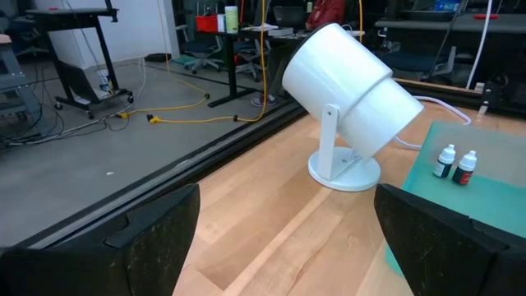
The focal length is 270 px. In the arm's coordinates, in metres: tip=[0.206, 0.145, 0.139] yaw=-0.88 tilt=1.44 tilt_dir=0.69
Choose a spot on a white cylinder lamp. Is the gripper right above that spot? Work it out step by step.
White cylinder lamp: at (349, 90)
Spot straight below the gripper: below the image
Offset right in the image ≈ 0.083 m
Offset up in the image ≈ 0.207 m
Image right, in the arm's axes = (cos(yaw), sin(yaw)) = (cos(-0.88), sin(-0.88)) = (0.637, -0.771)
Image up, in the arm's axes = (-sin(yaw), cos(yaw)) = (0.771, 0.637)
Move = offset right × image right + offset up × image up = 0.083 × (0.637, -0.771) + 0.207 × (0.771, 0.637) = (0.212, 0.068) m
New position = tip + move = (0.206, 0.145) + (0.212, 0.068) = (0.418, 0.213) m
Length of the move = √(0.212² + 0.068²) = 0.223 m
Lined up (within 0.02 m)? 0.223 ≥ 0.02, so no
